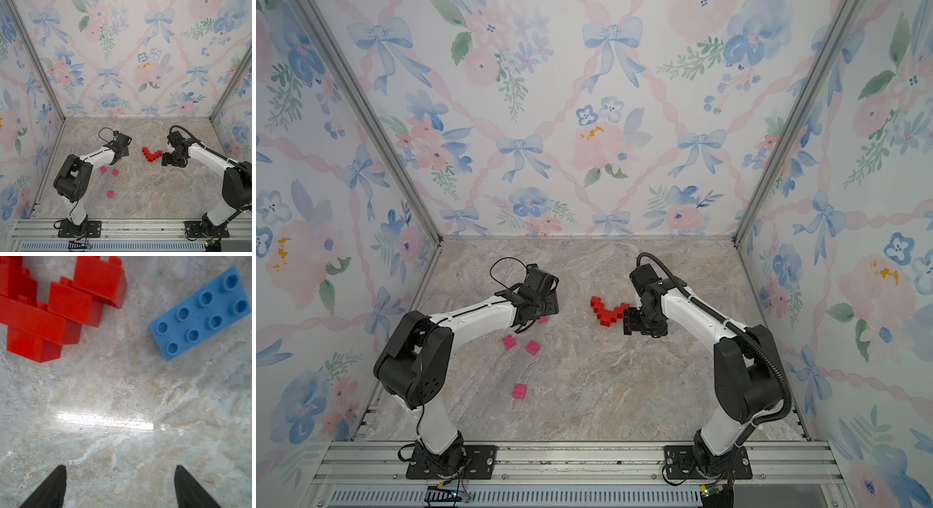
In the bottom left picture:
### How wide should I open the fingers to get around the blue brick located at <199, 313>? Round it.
The breadth of the blue brick located at <199, 313> is about 3 cm.

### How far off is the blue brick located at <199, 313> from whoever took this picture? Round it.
The blue brick located at <199, 313> has a depth from the camera of 11 cm.

